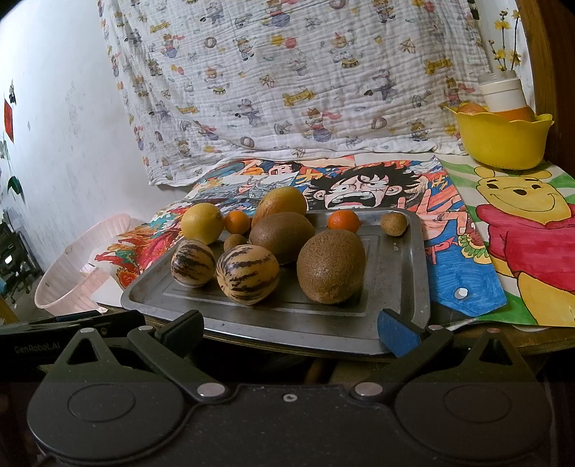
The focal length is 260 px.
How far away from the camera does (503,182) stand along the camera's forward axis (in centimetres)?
31.2

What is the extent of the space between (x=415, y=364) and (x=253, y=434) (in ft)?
0.151

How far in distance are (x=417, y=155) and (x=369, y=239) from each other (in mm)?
330

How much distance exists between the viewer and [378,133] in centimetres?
51.9

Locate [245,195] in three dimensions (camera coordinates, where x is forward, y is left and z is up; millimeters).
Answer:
(497, 85, 99)

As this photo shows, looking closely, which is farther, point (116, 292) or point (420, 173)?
point (420, 173)

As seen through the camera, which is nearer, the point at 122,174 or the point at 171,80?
the point at 171,80

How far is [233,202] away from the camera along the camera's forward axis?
18.75 inches

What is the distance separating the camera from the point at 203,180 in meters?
0.628

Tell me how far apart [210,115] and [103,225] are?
2.608 ft

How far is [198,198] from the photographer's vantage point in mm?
537

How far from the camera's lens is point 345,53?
434mm

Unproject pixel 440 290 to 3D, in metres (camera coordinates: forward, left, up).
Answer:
(0.177, -0.112, -0.032)

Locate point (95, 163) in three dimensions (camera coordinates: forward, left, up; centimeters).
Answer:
(88.9, 83.5, 36.2)

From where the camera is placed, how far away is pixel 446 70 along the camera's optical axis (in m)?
0.389

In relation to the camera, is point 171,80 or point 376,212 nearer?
point 376,212

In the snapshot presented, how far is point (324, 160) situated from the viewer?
56.2 cm

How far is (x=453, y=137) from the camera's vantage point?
1.538 ft

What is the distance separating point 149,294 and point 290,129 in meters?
0.460

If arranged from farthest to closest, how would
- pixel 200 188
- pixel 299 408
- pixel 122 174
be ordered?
1. pixel 122 174
2. pixel 200 188
3. pixel 299 408

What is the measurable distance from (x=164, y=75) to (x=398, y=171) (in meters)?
0.664

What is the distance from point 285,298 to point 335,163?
391 millimetres

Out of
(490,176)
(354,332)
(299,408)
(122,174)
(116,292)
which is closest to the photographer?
(299,408)
